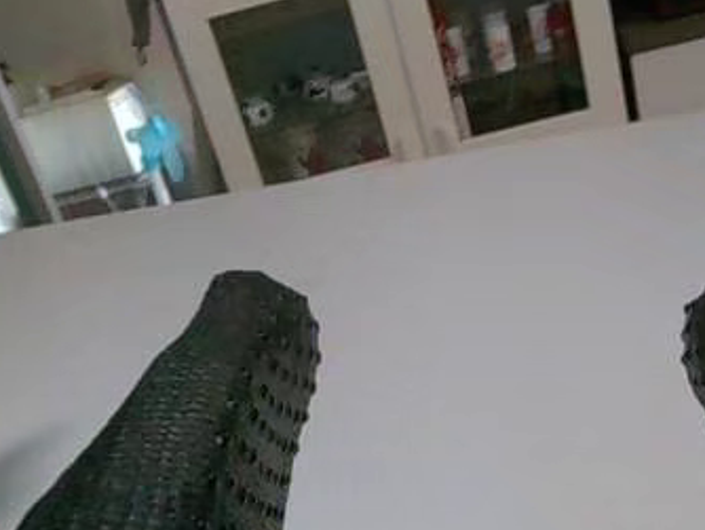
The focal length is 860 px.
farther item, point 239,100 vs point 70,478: Point 239,100.
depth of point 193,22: 1.3 m.
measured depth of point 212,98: 1.3 m.
